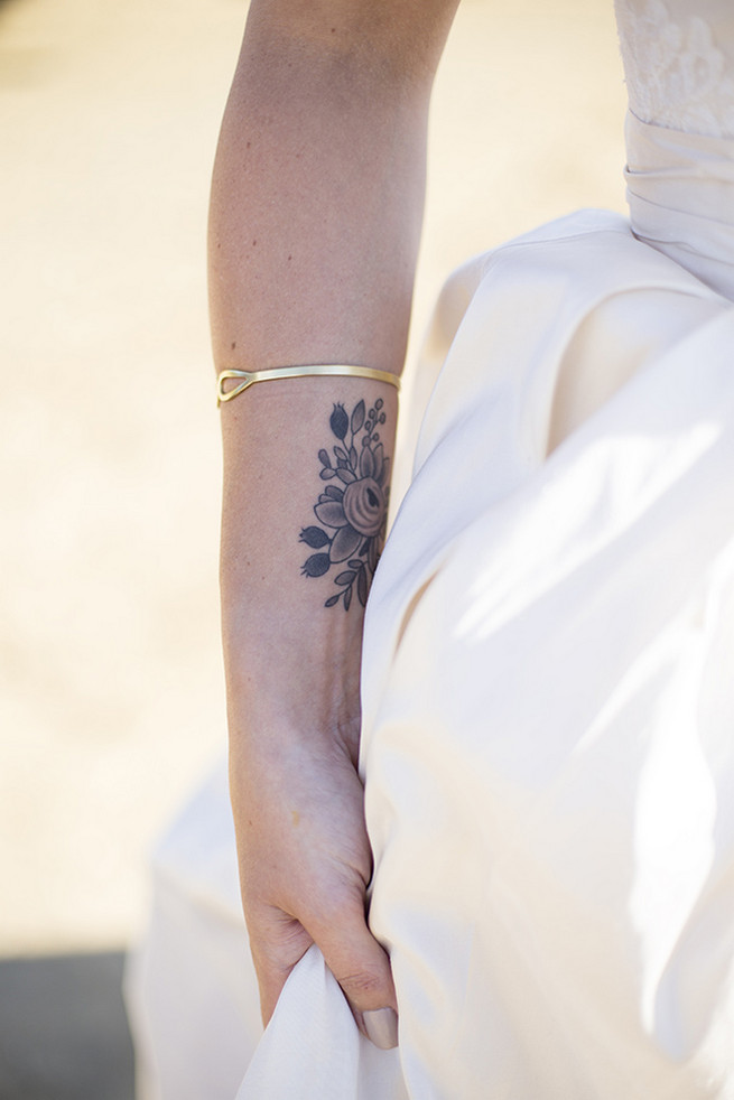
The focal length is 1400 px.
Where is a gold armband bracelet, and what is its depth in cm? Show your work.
Position in the image: (295, 374)
Opposite edges: (216, 383), (396, 374)
Size in the image = √((396 - 216)² + (383 - 374)²) = 180 px
Real size ≈ 7.8 cm
Distance = focal length × real size / size in the image = 1400 × 7.8 / 180 = 60.7 cm
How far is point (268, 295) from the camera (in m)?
0.60
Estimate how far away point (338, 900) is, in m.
0.54
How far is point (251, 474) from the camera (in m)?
0.60
